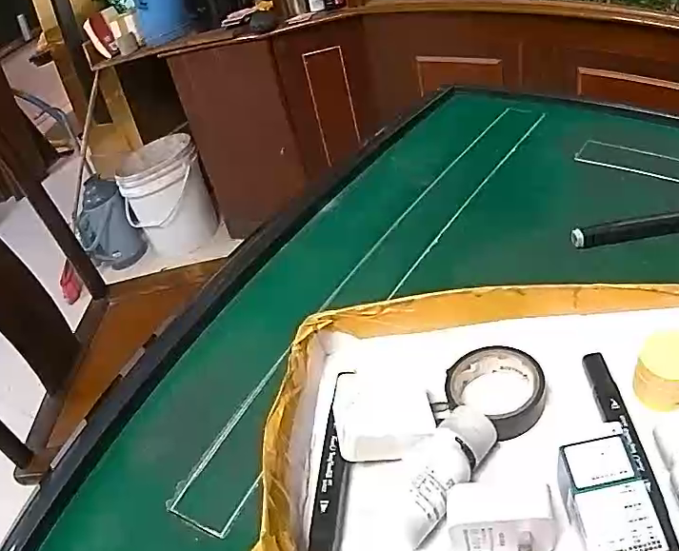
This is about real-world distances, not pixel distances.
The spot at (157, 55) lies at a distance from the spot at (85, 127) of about 0.517 m.
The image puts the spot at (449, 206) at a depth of 0.512 m.
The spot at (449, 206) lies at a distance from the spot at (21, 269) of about 0.684 m.
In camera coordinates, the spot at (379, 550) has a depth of 0.270 m.
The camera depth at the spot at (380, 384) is 0.323 m.
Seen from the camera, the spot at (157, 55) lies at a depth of 1.678 m.
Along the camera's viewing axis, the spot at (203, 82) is 1.657 m out.
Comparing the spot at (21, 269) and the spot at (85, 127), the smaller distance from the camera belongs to the spot at (21, 269).
